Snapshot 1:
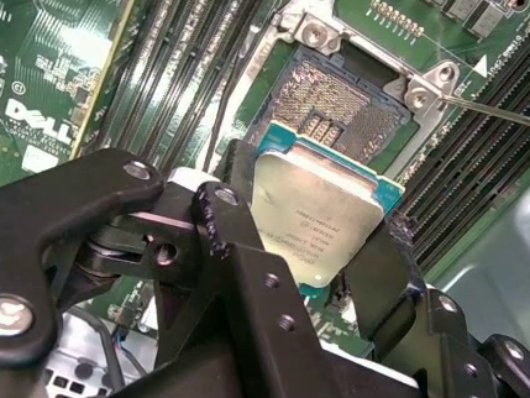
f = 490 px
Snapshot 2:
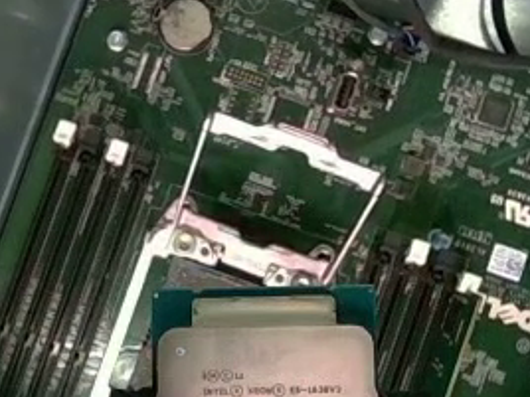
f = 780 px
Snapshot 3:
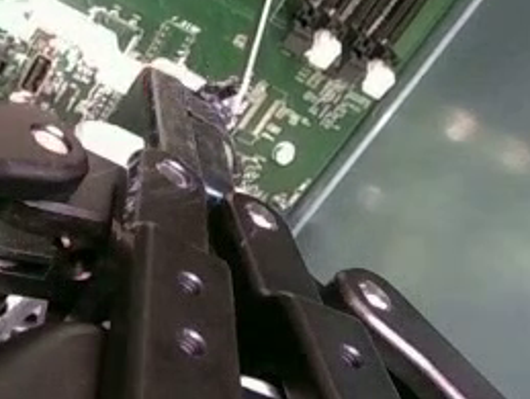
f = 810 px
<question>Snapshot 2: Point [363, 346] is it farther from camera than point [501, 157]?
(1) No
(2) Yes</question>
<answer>1</answer>
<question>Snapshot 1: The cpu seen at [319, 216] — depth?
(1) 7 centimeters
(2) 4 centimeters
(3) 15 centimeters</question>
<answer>3</answer>
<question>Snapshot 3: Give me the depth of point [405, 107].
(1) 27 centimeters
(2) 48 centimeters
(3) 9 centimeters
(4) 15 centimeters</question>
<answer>1</answer>
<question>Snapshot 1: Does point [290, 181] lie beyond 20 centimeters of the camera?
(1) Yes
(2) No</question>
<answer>2</answer>
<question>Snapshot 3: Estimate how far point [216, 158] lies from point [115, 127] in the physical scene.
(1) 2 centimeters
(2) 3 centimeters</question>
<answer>1</answer>
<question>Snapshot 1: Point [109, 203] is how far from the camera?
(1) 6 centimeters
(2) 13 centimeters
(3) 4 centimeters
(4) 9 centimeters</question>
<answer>4</answer>
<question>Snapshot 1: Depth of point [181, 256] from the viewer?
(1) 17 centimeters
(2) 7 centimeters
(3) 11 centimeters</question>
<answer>3</answer>
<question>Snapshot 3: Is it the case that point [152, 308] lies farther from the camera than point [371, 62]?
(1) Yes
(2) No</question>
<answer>2</answer>
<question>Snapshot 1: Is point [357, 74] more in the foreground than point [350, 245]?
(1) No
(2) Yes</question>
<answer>1</answer>
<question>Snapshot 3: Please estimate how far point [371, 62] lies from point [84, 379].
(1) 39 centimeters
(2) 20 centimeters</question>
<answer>2</answer>
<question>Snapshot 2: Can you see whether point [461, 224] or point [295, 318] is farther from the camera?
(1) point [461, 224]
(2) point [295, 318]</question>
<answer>1</answer>
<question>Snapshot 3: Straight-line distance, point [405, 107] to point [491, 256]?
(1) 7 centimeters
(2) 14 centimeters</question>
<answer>1</answer>
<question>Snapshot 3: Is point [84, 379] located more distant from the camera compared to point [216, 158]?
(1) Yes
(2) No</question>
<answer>2</answer>
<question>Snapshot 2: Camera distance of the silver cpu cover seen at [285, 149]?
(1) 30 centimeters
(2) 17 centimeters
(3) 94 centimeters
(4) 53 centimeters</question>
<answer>1</answer>
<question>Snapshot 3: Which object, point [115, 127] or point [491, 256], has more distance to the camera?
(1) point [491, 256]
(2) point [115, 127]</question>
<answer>1</answer>
